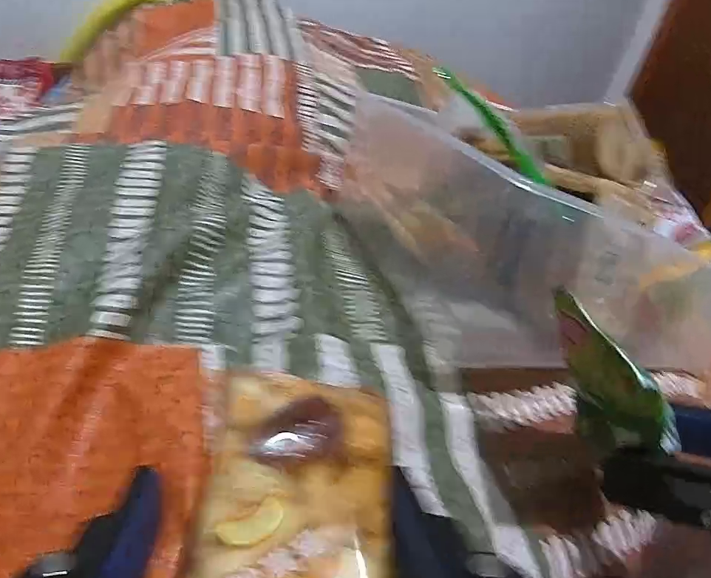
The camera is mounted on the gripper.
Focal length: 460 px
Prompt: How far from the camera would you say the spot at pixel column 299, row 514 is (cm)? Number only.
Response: 8.9

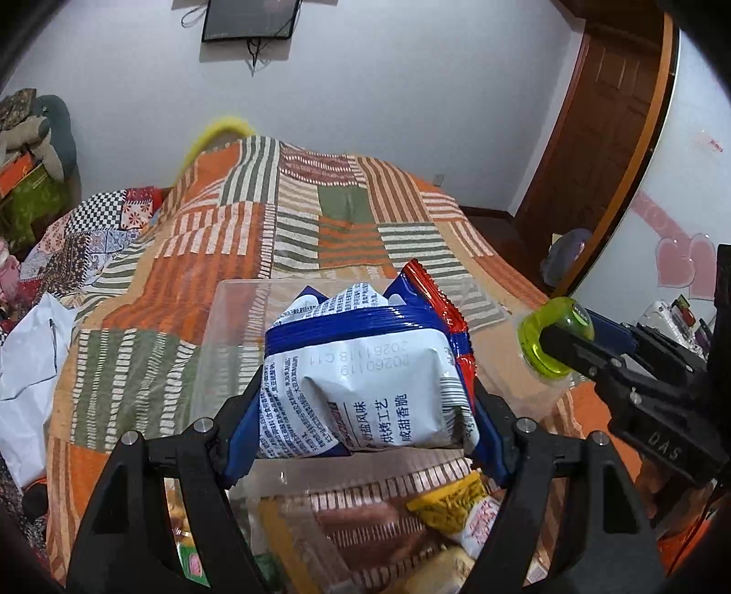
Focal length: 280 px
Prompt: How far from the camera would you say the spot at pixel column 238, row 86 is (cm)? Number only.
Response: 90.3

